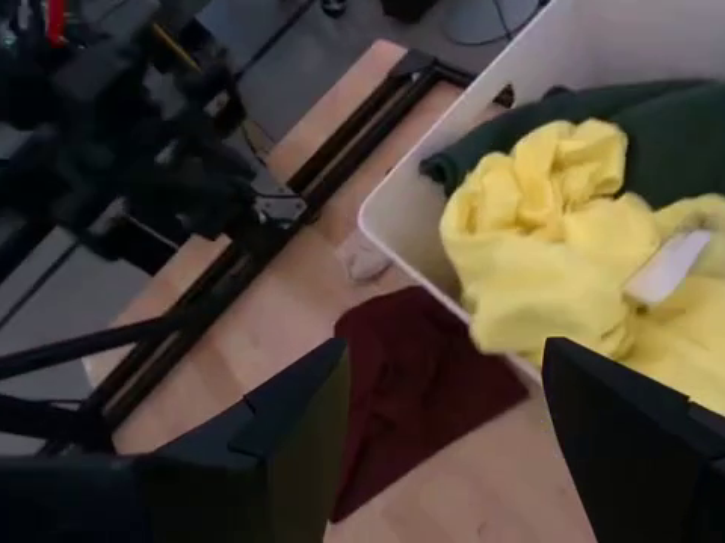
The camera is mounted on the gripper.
Query: Guess how far the spot at (x=553, y=355) is from the lens.
[A] 0.186 metres
[B] 0.355 metres
[C] 0.097 metres
[D] 0.051 metres
Result: C
Query: Who's closer to the camera, the spot at (x=416, y=308) or the spot at (x=669, y=290)?
[A] the spot at (x=416, y=308)
[B] the spot at (x=669, y=290)
Result: B
Query: camera distance: the spot at (x=491, y=466) less than the spot at (x=428, y=124)?
[A] Yes
[B] No
Result: A
Query: Need the closer of the spot at (x=372, y=29) and the spot at (x=431, y=94) to the camera.
[A] the spot at (x=431, y=94)
[B] the spot at (x=372, y=29)
Result: A
Query: Report the point-to-point distance between the spot at (x=553, y=355) and the spot at (x=428, y=124).
[A] 0.655 metres
[B] 1.011 metres
[C] 0.424 metres
Result: A
